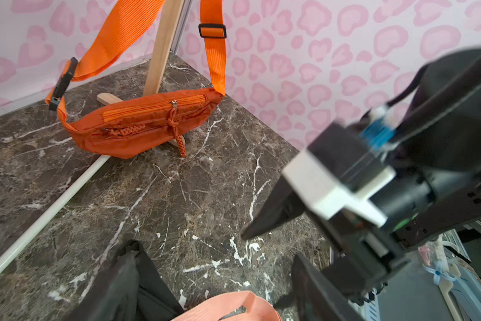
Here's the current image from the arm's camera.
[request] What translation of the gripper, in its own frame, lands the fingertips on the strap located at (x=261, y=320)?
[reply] Right by 8.2 centimetres, then down by 32.7 centimetres, then forward by 13.3 centimetres
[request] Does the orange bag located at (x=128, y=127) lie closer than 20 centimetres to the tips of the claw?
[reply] No
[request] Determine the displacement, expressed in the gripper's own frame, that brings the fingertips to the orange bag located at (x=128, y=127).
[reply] Left by 16.4 centimetres, then down by 7.2 centimetres, then forward by 31.8 centimetres
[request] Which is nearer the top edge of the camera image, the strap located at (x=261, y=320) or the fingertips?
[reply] The fingertips
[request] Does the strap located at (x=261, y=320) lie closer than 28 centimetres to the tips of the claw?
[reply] No
